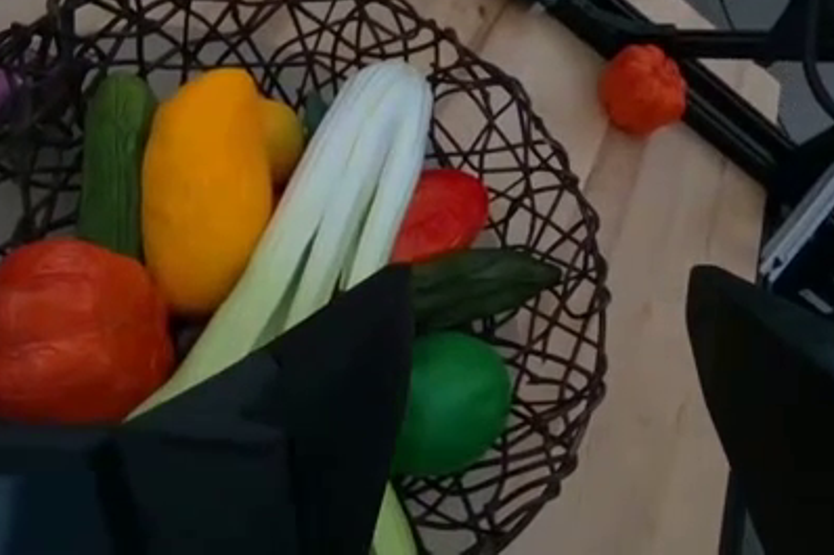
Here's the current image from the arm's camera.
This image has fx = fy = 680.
### Which side edge of the frame is the cucumber closest to: right or left?
Left.

### When painting this scene from back to front, would the red pepper located at (439, 210) be painted after the orange pepper located at (68, 327)?
No.

### Which way should a virtual pan shift the view, right or left, so that the orange pepper located at (68, 327) drifts toward the edge?
Right.

### After exchanging the positions of the orange pepper located at (68, 327) and the red pepper located at (439, 210), would the camera see the red pepper located at (439, 210) as the nearer of the two?
Yes.

### If this photo were mirrored horizontally, which would appear on the left, the orange pepper located at (68, 327) or the red pepper located at (439, 210)?
The red pepper.

### Is the horizontal gap from the cucumber to the left edge bigger than half the image width?
No.

